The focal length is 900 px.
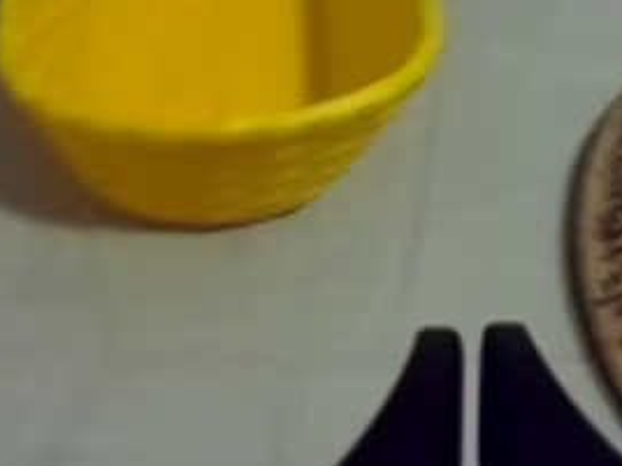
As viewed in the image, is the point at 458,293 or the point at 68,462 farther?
the point at 458,293

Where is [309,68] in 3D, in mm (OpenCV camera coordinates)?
(-1, -90, 490)

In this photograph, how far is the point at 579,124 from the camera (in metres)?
0.508

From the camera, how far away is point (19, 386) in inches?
15.79

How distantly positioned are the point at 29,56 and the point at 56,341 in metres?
0.132

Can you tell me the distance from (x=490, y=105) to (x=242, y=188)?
182mm

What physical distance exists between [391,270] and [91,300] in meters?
0.150

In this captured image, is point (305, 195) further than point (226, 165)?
Yes

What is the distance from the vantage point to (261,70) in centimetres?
48.6

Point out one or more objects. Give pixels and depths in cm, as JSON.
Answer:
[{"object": "wooden board", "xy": [611, 239], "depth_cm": 46.2}, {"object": "yellow basket", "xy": [228, 163], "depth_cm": 36.9}]

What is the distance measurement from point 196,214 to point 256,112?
0.081m

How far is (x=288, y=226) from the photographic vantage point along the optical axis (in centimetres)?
45.8

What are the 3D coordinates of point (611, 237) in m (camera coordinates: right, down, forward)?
(0.160, 0.004, 0.463)

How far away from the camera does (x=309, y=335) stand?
43.2 cm

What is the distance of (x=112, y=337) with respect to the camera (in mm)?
418

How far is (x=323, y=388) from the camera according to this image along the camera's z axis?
42.1 centimetres

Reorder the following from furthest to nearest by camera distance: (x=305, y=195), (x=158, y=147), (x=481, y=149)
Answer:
(x=481, y=149) > (x=305, y=195) > (x=158, y=147)

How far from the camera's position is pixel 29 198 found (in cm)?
44.3
